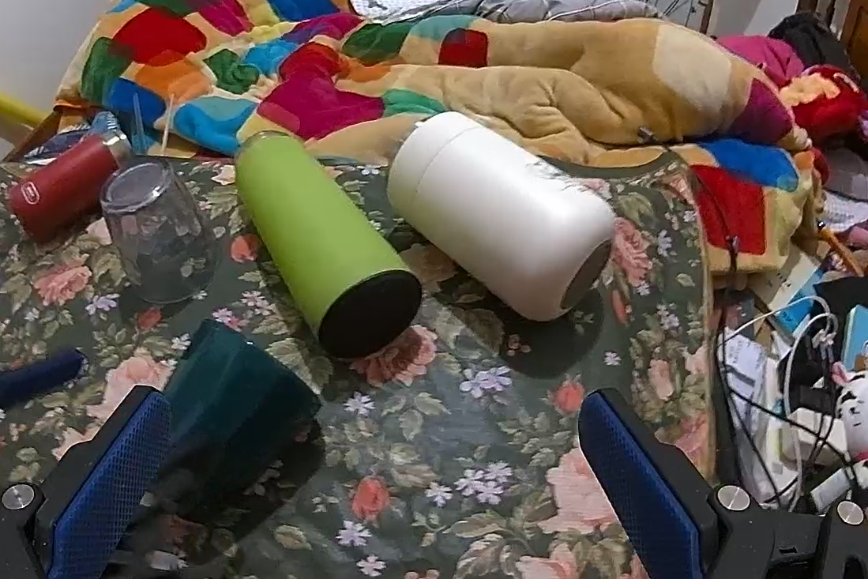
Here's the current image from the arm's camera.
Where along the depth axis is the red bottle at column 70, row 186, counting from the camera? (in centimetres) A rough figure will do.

about 37 cm

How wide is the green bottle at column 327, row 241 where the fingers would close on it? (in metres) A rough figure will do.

about 0.06 m

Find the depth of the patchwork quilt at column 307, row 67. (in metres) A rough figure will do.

about 0.67 m

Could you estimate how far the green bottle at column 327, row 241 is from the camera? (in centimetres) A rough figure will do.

about 27 cm

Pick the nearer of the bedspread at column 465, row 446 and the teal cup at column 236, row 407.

the teal cup

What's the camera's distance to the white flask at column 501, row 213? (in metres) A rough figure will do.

about 0.26 m

